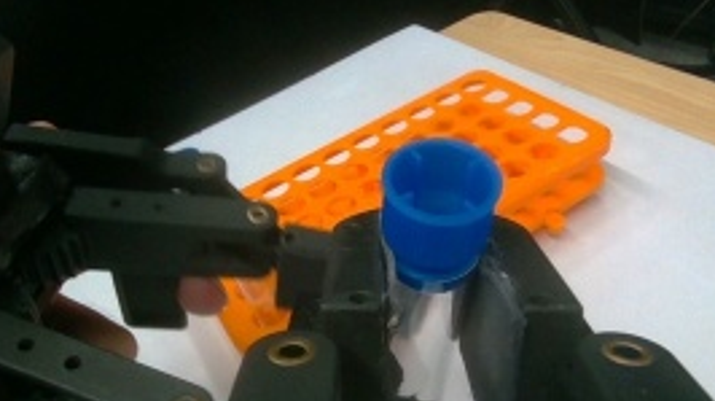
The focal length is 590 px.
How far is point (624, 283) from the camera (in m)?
0.32
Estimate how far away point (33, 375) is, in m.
0.11
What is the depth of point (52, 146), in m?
0.15
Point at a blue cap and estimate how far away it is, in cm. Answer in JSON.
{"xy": [442, 173], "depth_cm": 8.4}
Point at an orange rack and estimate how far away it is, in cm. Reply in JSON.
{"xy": [544, 143], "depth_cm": 34.4}
